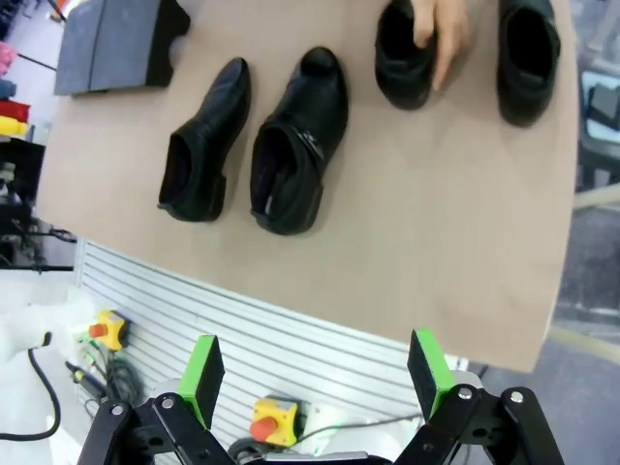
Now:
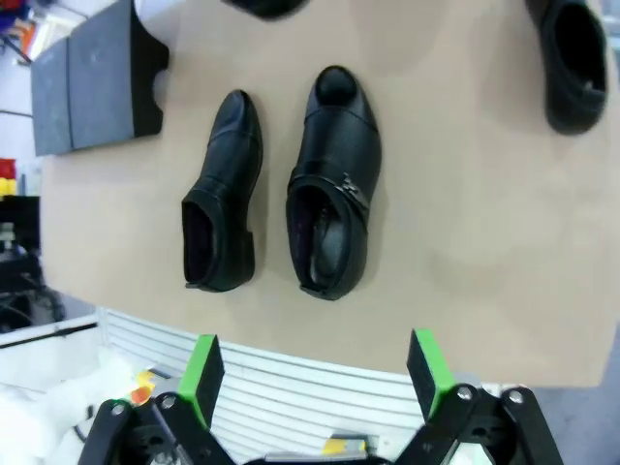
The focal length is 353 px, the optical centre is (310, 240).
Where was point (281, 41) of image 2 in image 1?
[284, 24]
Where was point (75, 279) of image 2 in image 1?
[63, 211]
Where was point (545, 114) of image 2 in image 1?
[499, 108]
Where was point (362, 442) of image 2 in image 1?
[294, 406]
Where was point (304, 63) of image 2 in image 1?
[299, 44]
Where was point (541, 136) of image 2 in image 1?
[492, 124]
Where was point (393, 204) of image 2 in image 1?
[349, 167]
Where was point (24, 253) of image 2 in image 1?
[19, 201]
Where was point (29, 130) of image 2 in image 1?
[51, 82]
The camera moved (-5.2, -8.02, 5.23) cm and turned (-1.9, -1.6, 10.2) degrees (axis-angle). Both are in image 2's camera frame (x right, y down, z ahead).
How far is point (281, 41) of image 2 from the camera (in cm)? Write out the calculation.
Same point in image 1: (284, 24)
Lens distortion: too large to triangulate
Depth ≈ 44.5 cm
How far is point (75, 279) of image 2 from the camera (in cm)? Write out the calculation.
Same point in image 1: (63, 211)
Lens distortion: too large to triangulate
Depth ≈ 69.3 cm
